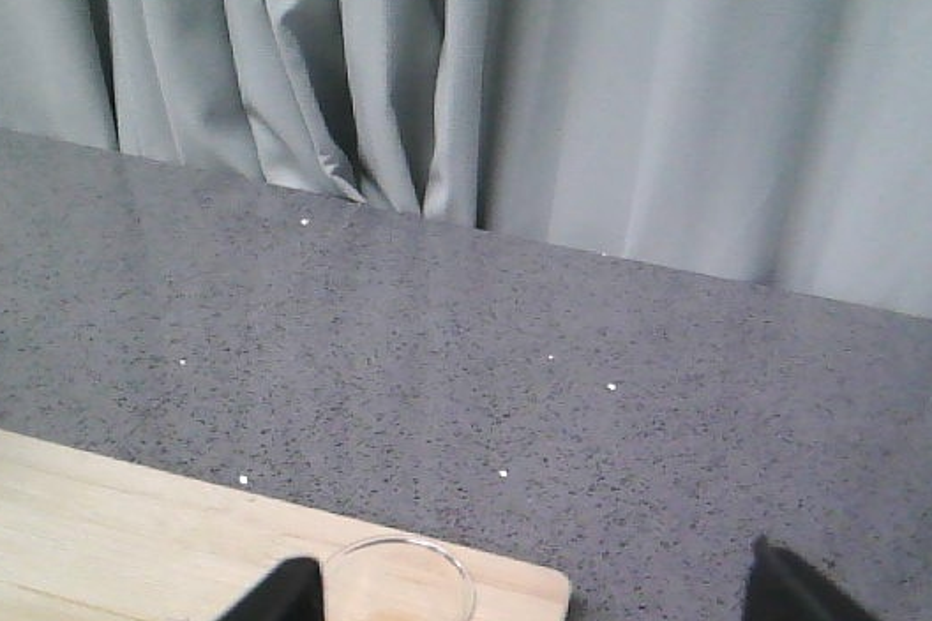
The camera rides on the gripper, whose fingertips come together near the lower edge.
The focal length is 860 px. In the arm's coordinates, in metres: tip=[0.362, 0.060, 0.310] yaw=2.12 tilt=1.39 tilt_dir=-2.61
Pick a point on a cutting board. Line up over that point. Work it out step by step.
Cutting board: at (106, 556)
Going straight down, the gripper lands: below the picture
Offset right in the picture ≈ -0.154 m
Offset up in the picture ≈ 0.168 m
Picture right, in the arm's axes = (cos(yaw), sin(yaw)) = (cos(2.12), sin(2.12)) = (-0.522, 0.853)
Picture up, in the arm's axes = (-sin(yaw), cos(yaw)) = (-0.853, -0.522)
Move = offset right · picture right + offset up · picture up = -0.154 · (-0.522, 0.853) + 0.168 · (-0.853, -0.522) = (-0.063, -0.219) m
Target = tip + move = (0.362, 0.060) + (-0.063, -0.219) = (0.299, -0.159) m
Length of the move = √((-0.063)² + (-0.219)²) = 0.228 m
Lined up before moving (within 0.02 m)? 0.228 ≥ 0.02, so no
